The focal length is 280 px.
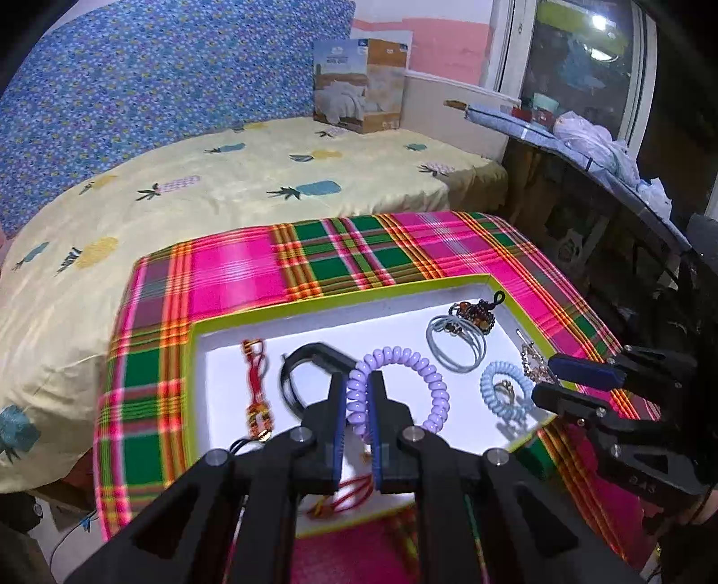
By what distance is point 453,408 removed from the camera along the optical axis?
18.8 cm

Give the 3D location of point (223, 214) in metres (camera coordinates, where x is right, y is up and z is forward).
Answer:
(-0.261, 0.185, 0.481)

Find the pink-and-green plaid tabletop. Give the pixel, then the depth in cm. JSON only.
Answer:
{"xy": [234, 274], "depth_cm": 26.2}

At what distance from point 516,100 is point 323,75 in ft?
3.15

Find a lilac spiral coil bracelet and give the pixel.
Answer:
(429,375)

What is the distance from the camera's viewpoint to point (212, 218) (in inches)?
18.57

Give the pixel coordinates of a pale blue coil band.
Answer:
[505,391]

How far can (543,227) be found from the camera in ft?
3.52

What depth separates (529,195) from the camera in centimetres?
78.9

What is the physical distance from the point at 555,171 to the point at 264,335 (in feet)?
4.34

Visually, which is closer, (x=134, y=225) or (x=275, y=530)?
(x=275, y=530)

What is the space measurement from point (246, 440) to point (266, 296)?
0.14m

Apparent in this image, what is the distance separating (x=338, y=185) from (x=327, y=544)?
2.199 ft

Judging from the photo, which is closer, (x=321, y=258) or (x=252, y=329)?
(x=252, y=329)

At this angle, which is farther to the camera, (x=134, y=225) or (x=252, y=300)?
(x=134, y=225)

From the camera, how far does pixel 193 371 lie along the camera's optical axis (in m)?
0.16

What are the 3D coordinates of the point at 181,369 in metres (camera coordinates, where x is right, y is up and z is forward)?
(-0.137, -0.048, 0.183)

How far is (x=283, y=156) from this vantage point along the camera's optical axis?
30.99 inches

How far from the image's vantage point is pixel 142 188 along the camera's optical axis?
1.925 feet

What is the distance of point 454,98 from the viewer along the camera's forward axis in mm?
984
